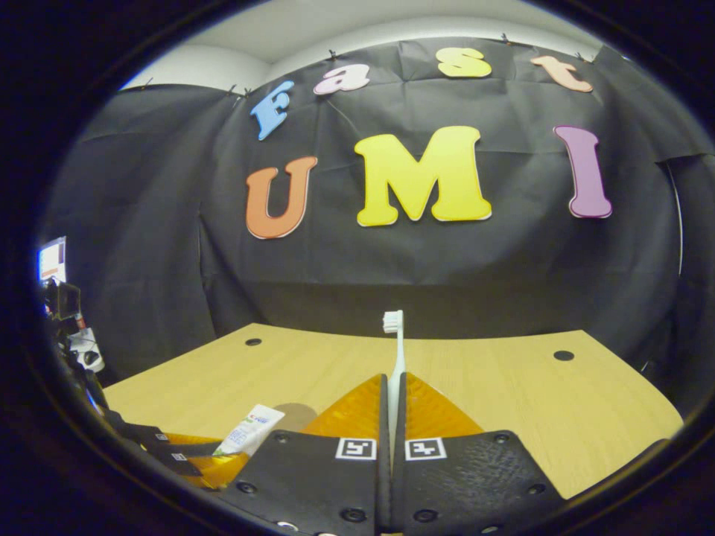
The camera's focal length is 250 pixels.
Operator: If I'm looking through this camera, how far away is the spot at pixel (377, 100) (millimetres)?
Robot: 604 mm
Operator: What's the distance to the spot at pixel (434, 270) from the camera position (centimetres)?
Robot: 55.2 cm
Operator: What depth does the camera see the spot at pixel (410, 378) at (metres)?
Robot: 0.124 m
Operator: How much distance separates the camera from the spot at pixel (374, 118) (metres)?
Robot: 0.611 m
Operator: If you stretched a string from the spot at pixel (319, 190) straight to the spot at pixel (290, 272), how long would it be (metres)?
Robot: 0.293 m
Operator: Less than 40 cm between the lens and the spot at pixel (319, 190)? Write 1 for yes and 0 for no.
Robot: 0
